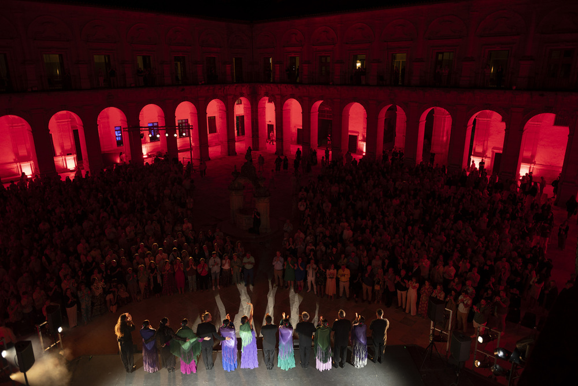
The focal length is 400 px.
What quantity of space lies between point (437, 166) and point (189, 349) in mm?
17315

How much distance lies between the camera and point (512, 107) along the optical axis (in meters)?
19.8

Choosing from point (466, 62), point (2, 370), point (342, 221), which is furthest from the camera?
point (466, 62)

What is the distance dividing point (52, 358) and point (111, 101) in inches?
727

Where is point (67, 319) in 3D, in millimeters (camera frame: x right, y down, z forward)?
(-5666, 3228, 10172)

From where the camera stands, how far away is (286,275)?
38.3ft

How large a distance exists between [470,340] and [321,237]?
609 centimetres

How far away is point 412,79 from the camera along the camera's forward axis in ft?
76.0

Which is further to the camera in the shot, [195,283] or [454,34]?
[454,34]

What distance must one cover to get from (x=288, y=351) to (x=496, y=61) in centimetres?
1919

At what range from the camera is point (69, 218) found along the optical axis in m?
14.1

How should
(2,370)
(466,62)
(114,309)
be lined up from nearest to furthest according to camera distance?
1. (2,370)
2. (114,309)
3. (466,62)

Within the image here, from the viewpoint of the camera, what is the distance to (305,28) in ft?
88.3

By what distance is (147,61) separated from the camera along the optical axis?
1001 inches

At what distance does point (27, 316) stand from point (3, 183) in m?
17.0

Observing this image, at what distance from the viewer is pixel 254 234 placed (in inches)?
610

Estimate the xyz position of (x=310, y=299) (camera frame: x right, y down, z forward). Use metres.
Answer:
(0.62, 3.05, 11.46)

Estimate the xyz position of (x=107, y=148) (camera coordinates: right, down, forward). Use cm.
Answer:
(-1255, -309, 2748)

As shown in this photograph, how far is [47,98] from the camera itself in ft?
70.2

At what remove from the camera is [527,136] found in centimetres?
2198

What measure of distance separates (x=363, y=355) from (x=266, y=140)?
26.1m

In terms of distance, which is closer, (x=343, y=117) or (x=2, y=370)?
(x=2, y=370)

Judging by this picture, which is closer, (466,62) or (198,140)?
(466,62)
